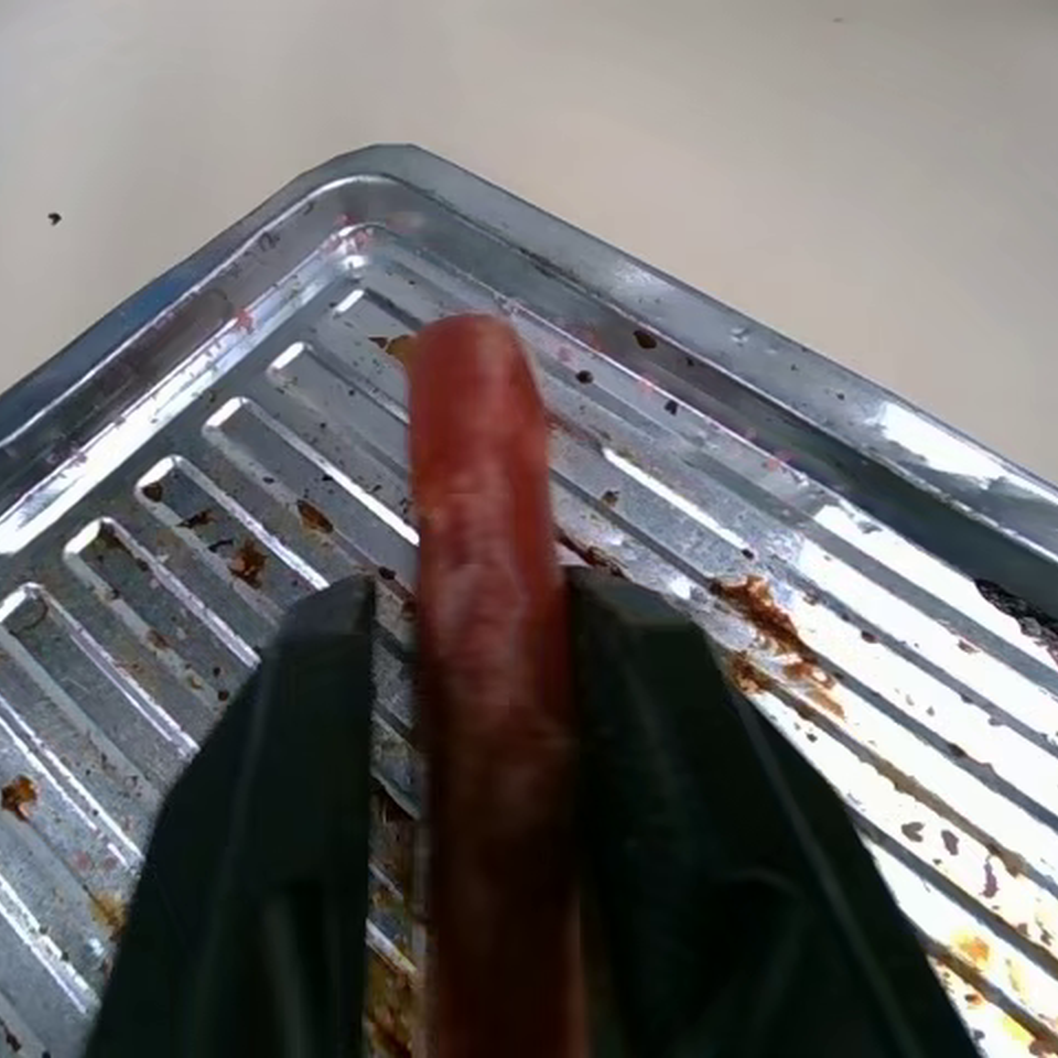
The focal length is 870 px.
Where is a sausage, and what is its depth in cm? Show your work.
Position in the image: (494, 671)
Edges: (419, 689), (569, 684)
Span in pixels = √((569 - 419)² + (689 - 684)²) = 150 px
Physical span ≈ 1.5 cm
Distance = focal length × physical span / span in pixels = 870 × 1.5 / 150 = 8.7 cm
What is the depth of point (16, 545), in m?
0.118
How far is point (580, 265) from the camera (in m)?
0.125
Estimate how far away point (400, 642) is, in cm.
10.8
